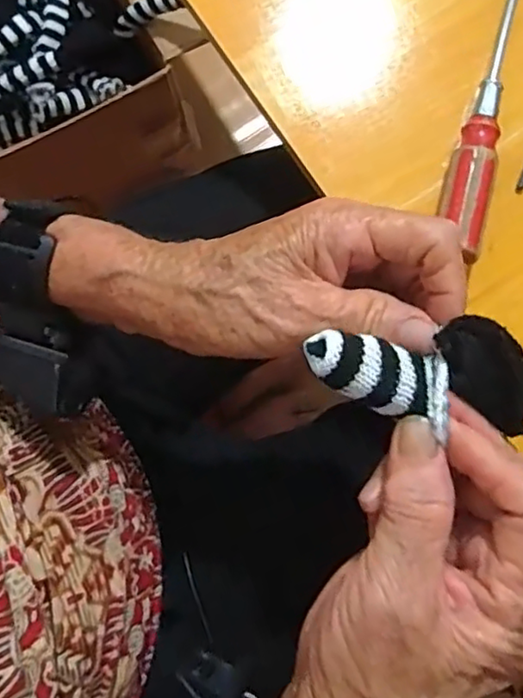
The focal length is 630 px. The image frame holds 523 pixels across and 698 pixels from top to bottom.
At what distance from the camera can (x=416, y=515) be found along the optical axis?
217mm

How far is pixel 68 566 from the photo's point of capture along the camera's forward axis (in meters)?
0.317

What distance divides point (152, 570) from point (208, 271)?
0.673 feet

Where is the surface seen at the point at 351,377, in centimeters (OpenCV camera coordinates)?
(3.2, 0.9, 22.3)

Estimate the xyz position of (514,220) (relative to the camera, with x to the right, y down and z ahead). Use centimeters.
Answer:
(14.2, -7.3, 34.2)

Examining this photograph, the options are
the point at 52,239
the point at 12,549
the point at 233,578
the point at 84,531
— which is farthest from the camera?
the point at 233,578

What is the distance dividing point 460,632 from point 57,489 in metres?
0.195

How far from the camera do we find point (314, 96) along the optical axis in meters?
0.351

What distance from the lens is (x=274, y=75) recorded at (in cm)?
35.1

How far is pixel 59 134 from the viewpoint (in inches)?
24.27

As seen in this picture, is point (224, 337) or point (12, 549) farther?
point (12, 549)

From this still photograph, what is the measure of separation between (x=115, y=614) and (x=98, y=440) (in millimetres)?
86

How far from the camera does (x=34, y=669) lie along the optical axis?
28.4 cm

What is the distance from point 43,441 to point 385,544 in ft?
0.620

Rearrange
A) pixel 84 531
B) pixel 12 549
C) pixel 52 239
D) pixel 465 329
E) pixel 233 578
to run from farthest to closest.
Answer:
pixel 233 578, pixel 84 531, pixel 12 549, pixel 52 239, pixel 465 329

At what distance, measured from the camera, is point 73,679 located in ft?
1.026

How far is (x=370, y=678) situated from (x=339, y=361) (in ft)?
0.324

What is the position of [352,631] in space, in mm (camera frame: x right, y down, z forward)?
(29, 87, 214)

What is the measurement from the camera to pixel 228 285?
0.776ft

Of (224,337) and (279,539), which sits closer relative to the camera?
(224,337)

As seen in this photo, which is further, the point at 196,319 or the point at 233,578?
the point at 233,578

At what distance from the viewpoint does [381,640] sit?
210 millimetres

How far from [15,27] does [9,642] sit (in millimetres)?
571
